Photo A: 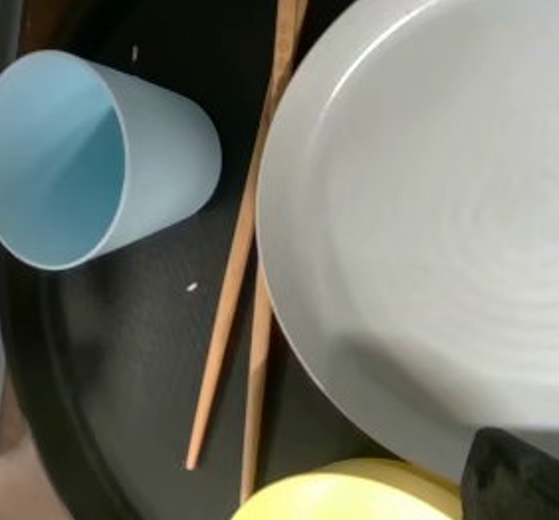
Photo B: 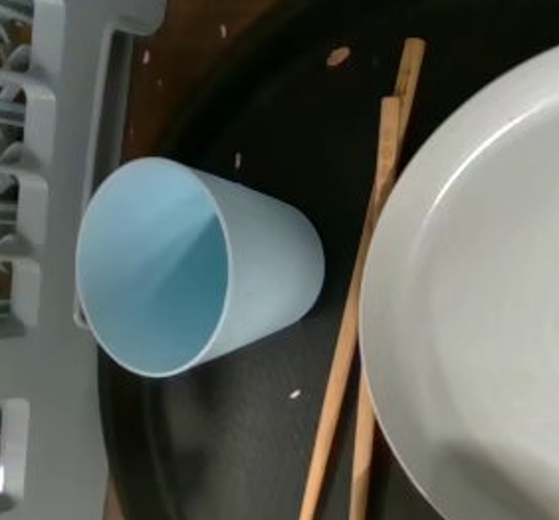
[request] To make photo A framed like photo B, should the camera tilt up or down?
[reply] up
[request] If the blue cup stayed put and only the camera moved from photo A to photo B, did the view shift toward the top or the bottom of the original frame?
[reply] the top
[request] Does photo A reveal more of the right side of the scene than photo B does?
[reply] yes
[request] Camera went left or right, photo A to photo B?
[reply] left
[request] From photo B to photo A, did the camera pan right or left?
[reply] right
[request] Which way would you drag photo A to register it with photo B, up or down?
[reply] down
